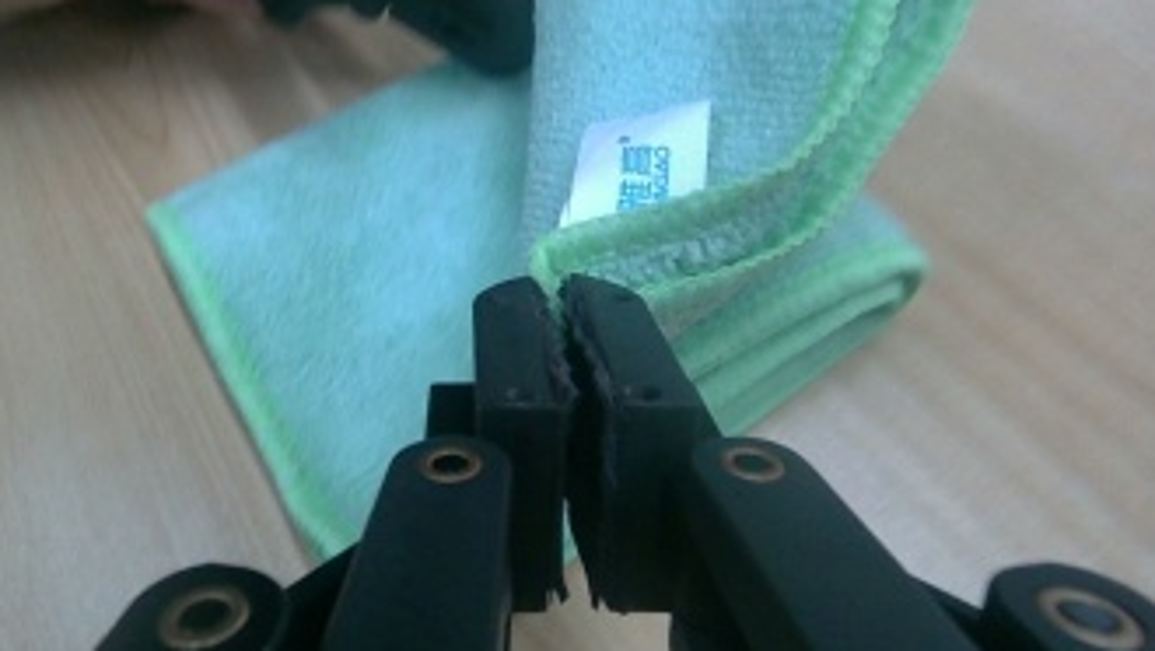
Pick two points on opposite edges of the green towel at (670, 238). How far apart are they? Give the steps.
True size ≈ 9.1 cm
Opposite edges: (537, 53), (784, 396)
Apparent size = sqrt((784 - 537)^2 + (396 - 53)^2) = 423 px
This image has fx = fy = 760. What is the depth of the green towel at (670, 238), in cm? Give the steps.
Depth = focal length * true size / apparent size = 760 * 9.1 / 423 = 16.3 cm
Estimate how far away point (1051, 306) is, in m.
0.153
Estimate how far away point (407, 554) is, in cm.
5.9
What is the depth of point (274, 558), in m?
0.153
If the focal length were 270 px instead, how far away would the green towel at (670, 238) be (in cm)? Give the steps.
Depth = focal length * true size / apparent size = 270 * 9.1 / 423 = 5.8 cm
